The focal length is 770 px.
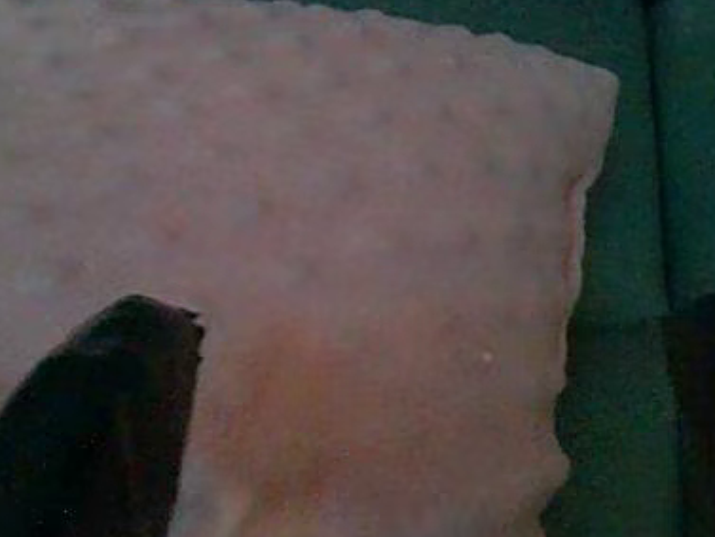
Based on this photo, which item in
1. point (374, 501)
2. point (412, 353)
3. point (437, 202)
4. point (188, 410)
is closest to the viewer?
point (188, 410)

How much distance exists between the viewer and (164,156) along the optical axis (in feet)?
0.69

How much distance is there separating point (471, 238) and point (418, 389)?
57 millimetres

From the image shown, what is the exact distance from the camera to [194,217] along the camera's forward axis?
0.20 meters

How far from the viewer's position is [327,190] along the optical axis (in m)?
0.21

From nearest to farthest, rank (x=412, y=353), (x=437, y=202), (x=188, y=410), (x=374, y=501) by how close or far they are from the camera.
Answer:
(x=188, y=410)
(x=374, y=501)
(x=412, y=353)
(x=437, y=202)

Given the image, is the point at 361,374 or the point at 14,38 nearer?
the point at 361,374

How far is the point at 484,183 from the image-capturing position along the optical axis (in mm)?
226

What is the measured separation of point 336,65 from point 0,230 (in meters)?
0.12

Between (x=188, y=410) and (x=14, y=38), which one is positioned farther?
(x=14, y=38)

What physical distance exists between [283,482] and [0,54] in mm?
174

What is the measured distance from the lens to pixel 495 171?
23.2 cm

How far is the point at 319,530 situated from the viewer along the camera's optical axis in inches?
5.36

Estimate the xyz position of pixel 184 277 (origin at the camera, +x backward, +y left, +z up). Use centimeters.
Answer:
(-18.0, 4.0, -0.2)

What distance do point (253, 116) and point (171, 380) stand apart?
14.7 centimetres

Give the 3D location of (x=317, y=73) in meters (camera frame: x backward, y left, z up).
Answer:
(-0.245, 0.013, 0.062)

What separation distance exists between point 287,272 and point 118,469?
11.5 centimetres

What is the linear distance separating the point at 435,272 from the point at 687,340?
0.10 meters

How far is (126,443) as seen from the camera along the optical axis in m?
0.07

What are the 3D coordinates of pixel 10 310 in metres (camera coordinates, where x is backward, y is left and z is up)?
(-0.167, 0.075, -0.009)

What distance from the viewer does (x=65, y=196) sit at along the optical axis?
0.641 ft

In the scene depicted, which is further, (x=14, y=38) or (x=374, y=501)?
(x=14, y=38)

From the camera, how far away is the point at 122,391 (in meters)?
0.07
